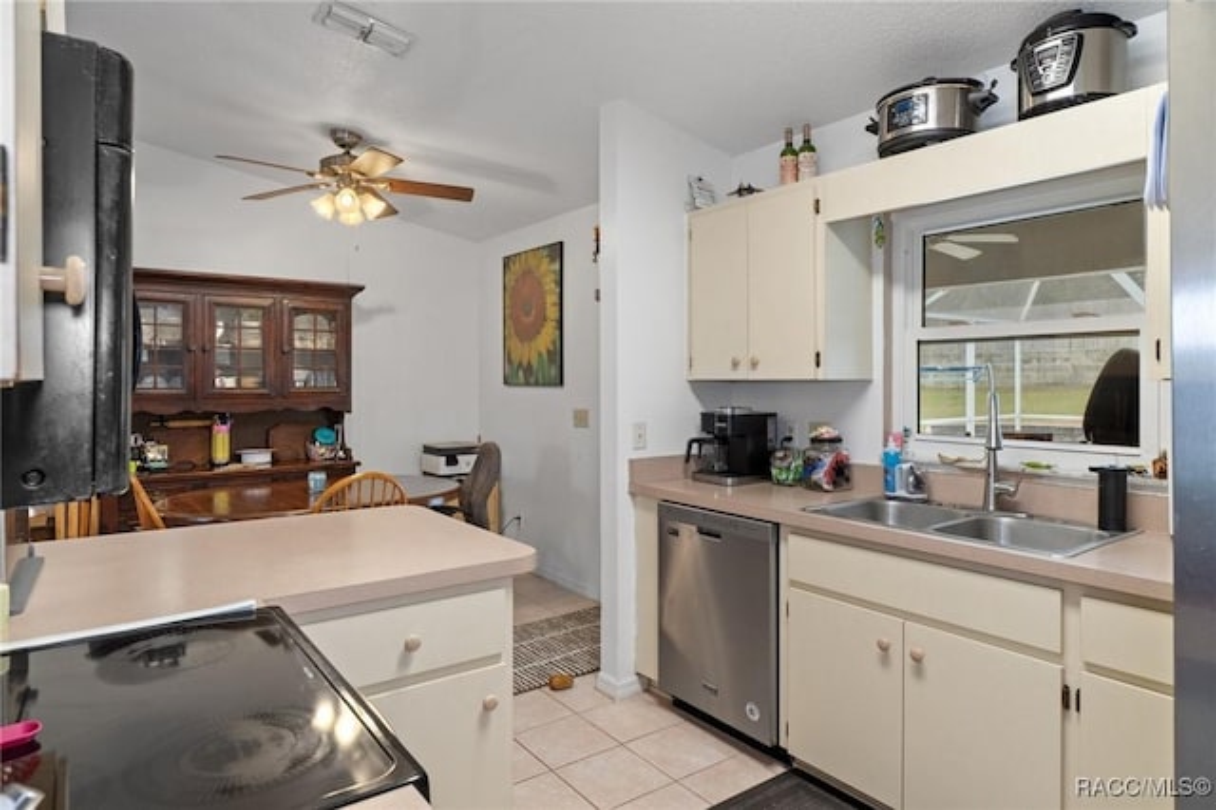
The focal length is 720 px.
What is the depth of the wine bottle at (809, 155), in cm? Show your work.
Edge pixels: (808, 123), (808, 178)
Real size ≈ 21.1 cm
Size in pixels = 178 - 123 = 55 px
Distance = focal length * real size / size in pixels = 720 * 21.1 / 55 = 276.2 cm
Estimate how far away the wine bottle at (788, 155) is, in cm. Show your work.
Edge pixels: (788, 127), (788, 184)
Real size ≈ 22.2 cm
Size in pixels = 184 - 127 = 57 px
Distance = focal length * real size / size in pixels = 720 * 22.2 / 57 = 280.4 cm
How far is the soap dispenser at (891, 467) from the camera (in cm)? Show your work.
Edge pixels: (895, 431), (886, 495)
Real size ≈ 23.4 cm
Size in pixels = sqrt((895 - 886)^2 + (495 - 431)^2) = 65 px
Distance = focal length * real size / size in pixels = 720 * 23.4 / 65 = 259.2 cm
